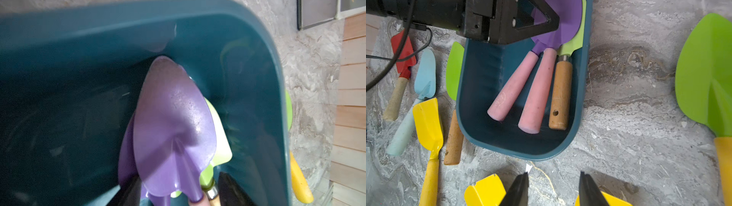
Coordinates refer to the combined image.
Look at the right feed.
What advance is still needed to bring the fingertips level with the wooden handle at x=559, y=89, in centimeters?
12.0
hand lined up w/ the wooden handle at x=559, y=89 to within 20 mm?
Yes
